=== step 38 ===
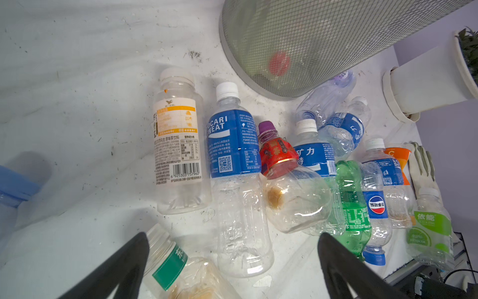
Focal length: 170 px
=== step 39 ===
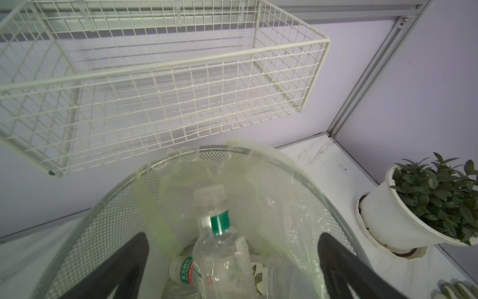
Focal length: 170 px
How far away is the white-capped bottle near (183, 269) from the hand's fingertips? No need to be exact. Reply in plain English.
Distance from the fingertips to the white-capped bottle near (183, 269): 30 centimeters.

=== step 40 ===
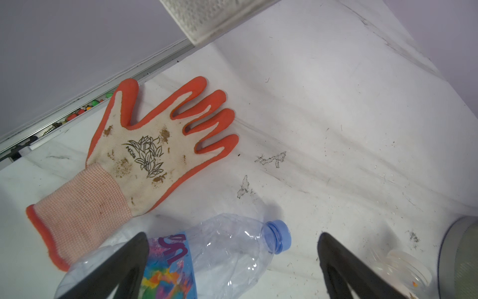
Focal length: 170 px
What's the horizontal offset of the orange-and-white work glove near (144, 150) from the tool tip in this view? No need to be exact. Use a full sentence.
The left-right offset of the orange-and-white work glove near (144, 150) with respect to the end effector is 9 centimeters left.

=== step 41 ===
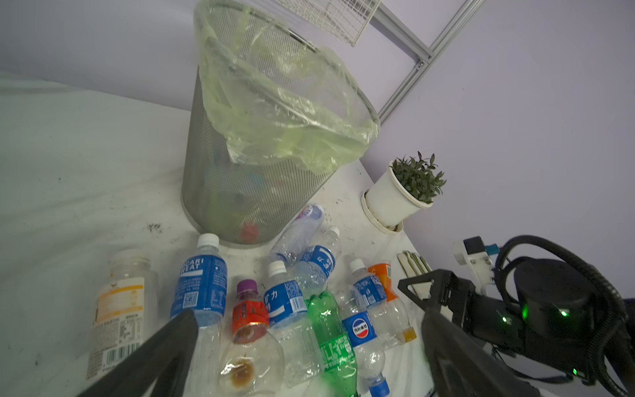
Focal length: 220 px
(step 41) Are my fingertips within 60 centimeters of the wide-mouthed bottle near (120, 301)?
yes

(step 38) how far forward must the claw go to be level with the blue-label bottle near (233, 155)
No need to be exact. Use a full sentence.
The axial distance from the jaws to the blue-label bottle near (233, 155) is 10 centimeters.

